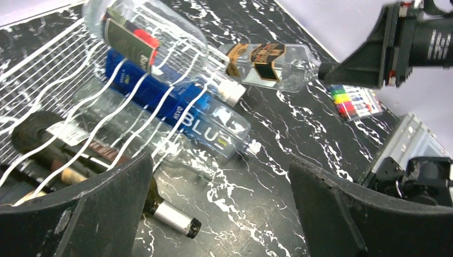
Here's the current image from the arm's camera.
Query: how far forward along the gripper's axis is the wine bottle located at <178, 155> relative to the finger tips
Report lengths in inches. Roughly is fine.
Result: 6 inches from the fingertips.
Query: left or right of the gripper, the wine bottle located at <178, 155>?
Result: Looks like left.
